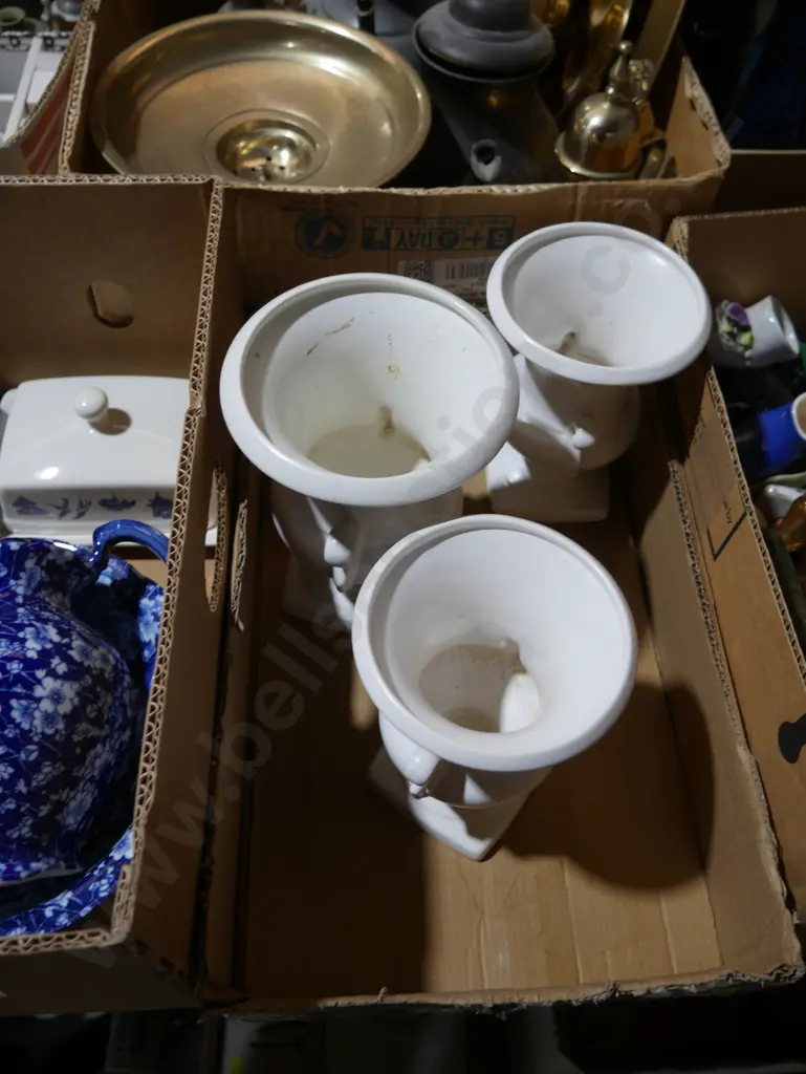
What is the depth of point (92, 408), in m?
0.567
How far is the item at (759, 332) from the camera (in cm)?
57.0
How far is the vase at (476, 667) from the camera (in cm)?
47.0
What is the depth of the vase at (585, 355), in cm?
58.8
